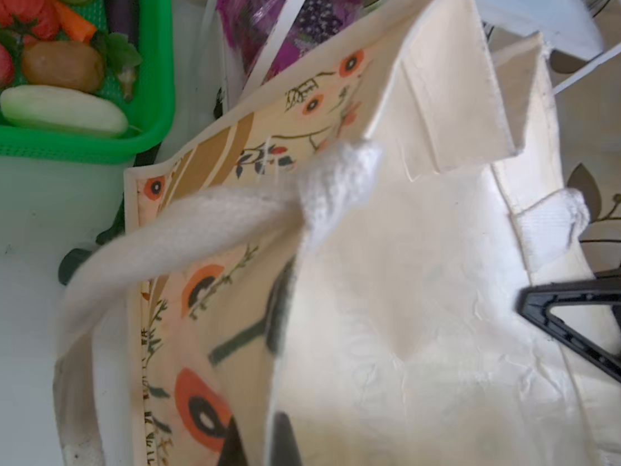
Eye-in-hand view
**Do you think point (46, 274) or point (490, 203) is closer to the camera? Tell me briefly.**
Point (490, 203).

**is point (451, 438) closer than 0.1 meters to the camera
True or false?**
False

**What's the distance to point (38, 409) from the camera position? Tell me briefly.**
That's 0.329 meters.

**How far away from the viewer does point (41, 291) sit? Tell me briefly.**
Estimated at 0.359 meters.

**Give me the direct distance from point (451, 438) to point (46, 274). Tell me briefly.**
approx 0.394 meters

